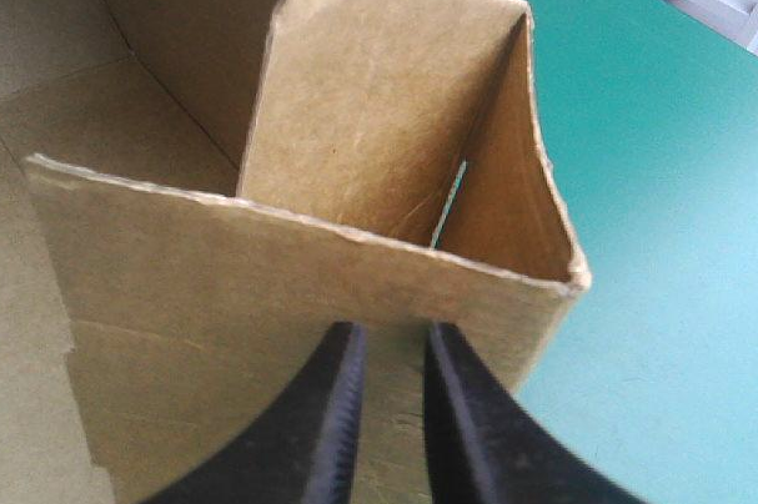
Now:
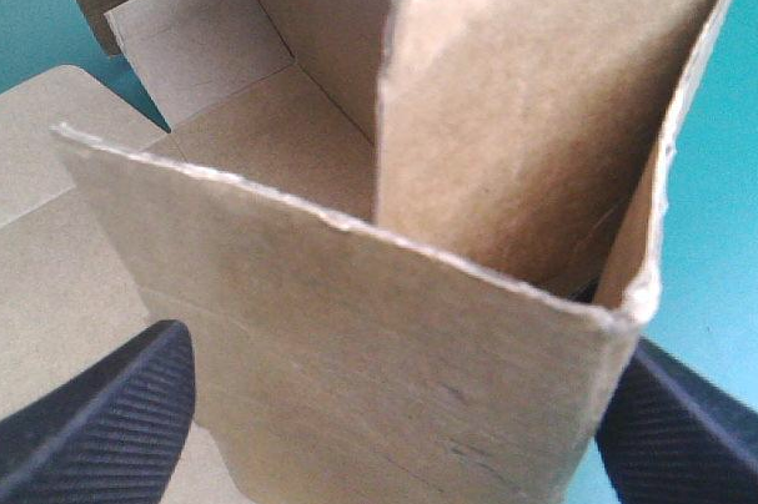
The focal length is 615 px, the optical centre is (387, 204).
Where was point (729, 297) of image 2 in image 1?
hidden
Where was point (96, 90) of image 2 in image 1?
out of view
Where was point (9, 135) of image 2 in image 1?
out of view
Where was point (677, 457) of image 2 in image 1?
on the gripper
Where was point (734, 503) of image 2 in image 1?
on the gripper
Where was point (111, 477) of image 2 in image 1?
on the gripper
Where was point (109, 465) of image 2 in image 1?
on the gripper
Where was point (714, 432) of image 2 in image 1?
on the gripper
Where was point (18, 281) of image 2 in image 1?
out of view
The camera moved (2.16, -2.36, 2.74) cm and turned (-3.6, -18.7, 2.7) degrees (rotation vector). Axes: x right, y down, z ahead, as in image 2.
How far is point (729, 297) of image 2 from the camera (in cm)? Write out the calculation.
Match in image 1: hidden, so can't triangulate
Depth ≈ 27.2 cm
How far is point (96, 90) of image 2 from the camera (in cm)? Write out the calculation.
Match in image 1: out of view, so can't triangulate
Depth ≈ 43.1 cm
